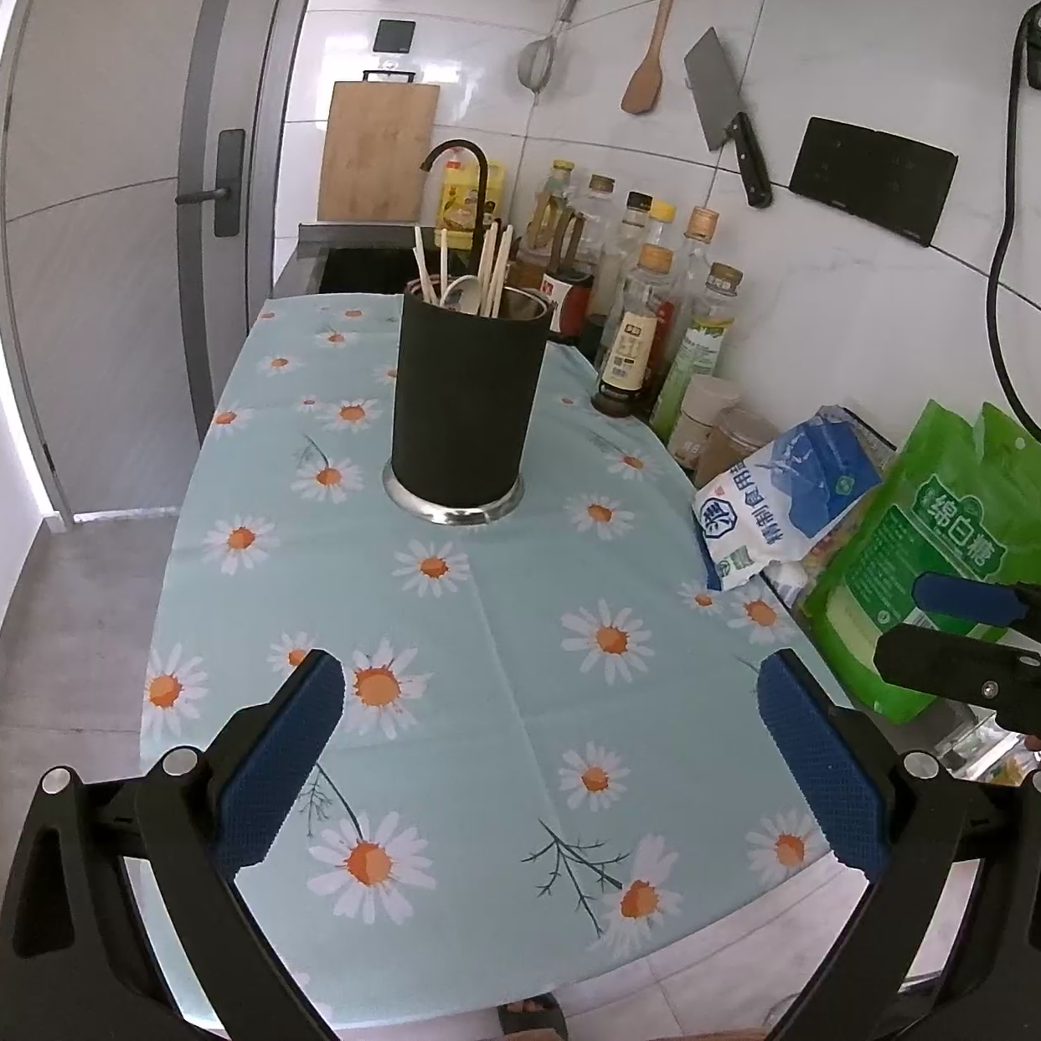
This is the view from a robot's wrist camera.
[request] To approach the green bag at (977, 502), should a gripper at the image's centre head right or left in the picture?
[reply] Right
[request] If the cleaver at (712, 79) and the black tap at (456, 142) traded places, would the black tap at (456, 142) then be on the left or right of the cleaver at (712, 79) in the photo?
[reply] Right
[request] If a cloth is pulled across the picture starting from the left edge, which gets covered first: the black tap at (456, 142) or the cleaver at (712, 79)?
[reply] The black tap
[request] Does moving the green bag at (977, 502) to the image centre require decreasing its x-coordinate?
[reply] Yes
